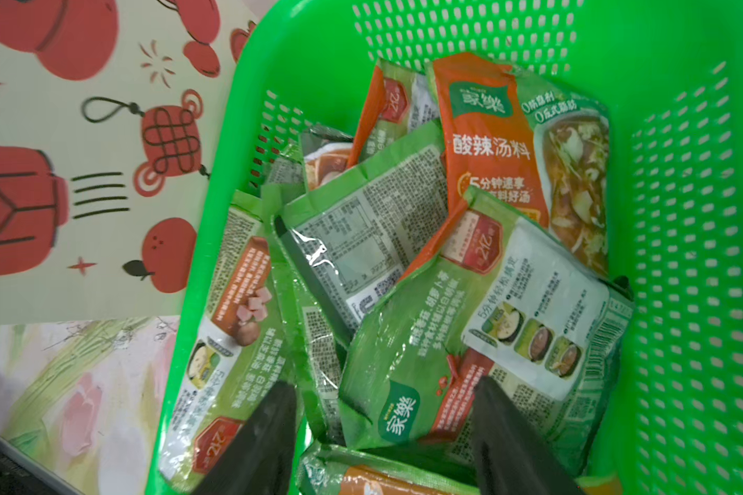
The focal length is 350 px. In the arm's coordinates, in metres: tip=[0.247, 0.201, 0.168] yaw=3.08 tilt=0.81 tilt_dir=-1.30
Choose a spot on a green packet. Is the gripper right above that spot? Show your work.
Green packet: at (497, 306)
Going straight down, the gripper lands at: (432, 362)
Gap right in the picture ≈ 0.030 m
Gap up in the picture ≈ 0.023 m
Picture right, in the arm's axes = (cos(yaw), sin(yaw)) = (cos(3.08), sin(3.08)) = (-0.998, 0.062)
Picture up, in the arm's axes = (-sin(yaw), cos(yaw)) = (-0.062, -0.998)
Move = gap right × picture right + gap up × picture up = 0.030 × (-0.998, 0.062) + 0.023 × (-0.062, -0.998) = (-0.031, -0.021) m
Goal = tip + move = (0.247, 0.201) + (-0.031, -0.021) = (0.216, 0.180) m
Length of the move = √((-0.031)² + (-0.021)²) = 0.037 m
Lined up (within 0.02 m)? 0.037 ≥ 0.02, so no
